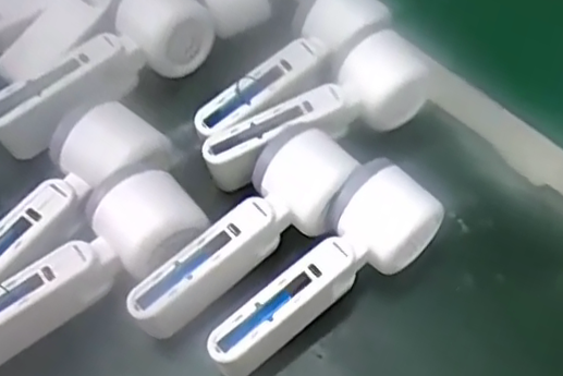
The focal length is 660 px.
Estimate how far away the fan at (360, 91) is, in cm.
45.2
